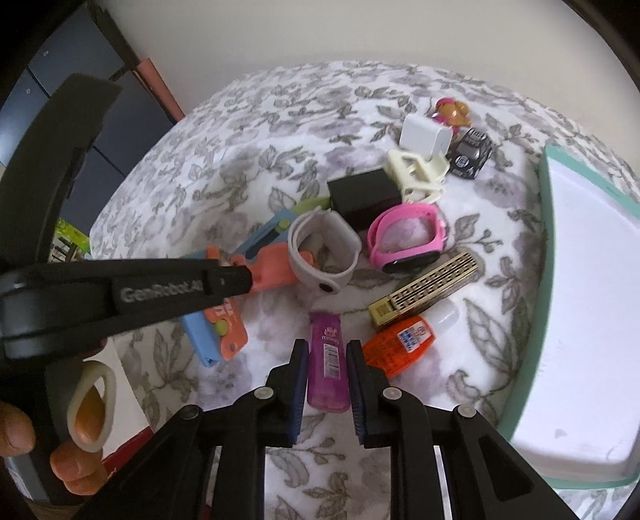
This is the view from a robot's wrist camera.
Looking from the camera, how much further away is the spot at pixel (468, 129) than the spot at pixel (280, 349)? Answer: By about 4.1 centimeters.
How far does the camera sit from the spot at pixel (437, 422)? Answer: The depth is 6.2 centimeters.
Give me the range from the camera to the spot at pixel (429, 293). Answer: The depth is 14.4 centimeters.
